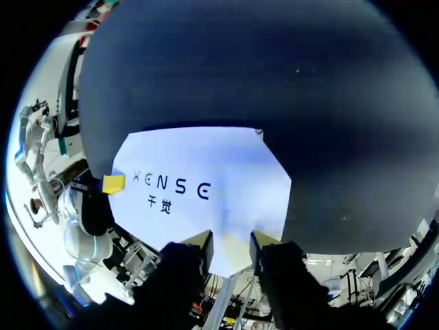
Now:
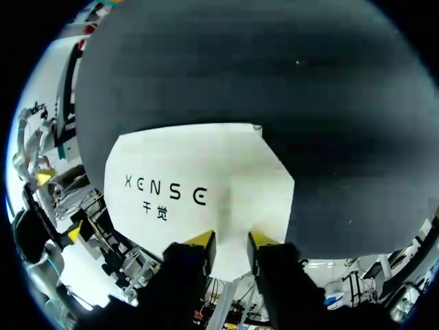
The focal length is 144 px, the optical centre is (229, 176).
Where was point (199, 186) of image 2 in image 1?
[203, 182]
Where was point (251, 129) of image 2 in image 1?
[253, 133]
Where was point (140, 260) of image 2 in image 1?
[140, 255]
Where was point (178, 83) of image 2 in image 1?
[182, 84]
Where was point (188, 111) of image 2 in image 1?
[193, 111]
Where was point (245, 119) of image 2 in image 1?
[247, 123]
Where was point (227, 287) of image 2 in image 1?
[227, 281]
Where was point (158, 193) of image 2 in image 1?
[164, 188]
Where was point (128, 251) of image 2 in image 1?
[129, 245]
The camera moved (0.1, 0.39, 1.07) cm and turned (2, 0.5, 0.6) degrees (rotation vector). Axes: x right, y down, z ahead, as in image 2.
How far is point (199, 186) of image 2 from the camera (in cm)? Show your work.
Match in image 1: (203, 182)
Lens distortion: small
Corrected for the turn = (203, 182) rotated by (-2, -0.5, -0.6) degrees = (202, 187)
Shift in x = 202 - 199 = 3 px, too small to triangulate
Depth by eye: about 12.9 cm
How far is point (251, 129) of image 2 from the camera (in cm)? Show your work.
Match in image 1: (253, 133)
Lens distortion: small
Corrected for the turn = (253, 133) rotated by (-2, -0.5, -0.6) degrees = (251, 138)
Shift in y = 138 - 129 = 9 px, too small to triangulate
Depth by eye: about 10.9 cm
